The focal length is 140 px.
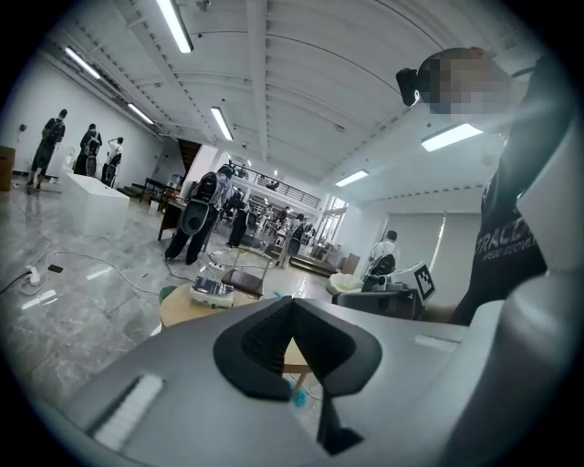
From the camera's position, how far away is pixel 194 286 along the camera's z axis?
688mm

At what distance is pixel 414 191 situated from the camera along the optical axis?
2589 millimetres

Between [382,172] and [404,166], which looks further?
[382,172]

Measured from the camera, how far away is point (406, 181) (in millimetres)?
2409

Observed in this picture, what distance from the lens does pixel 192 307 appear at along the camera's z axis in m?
0.61

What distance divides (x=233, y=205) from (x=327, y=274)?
427.9 cm

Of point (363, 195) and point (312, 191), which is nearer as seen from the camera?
point (363, 195)

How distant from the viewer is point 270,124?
2.50 m

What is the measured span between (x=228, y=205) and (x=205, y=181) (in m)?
3.64

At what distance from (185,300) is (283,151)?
3.94 m

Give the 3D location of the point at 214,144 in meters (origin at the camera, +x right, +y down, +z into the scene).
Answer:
(-2.562, -2.889, 3.846)

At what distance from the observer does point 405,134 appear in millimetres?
1391

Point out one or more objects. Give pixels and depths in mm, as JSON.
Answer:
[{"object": "table", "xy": [179, 307], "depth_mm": 559}]

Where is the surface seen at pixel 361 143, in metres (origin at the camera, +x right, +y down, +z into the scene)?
(1.280, -1.572, 2.091)

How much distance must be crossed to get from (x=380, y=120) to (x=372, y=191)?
2614mm

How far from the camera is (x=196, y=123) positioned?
287.9cm

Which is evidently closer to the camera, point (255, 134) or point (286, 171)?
point (255, 134)

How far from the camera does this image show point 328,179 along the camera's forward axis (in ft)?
12.70
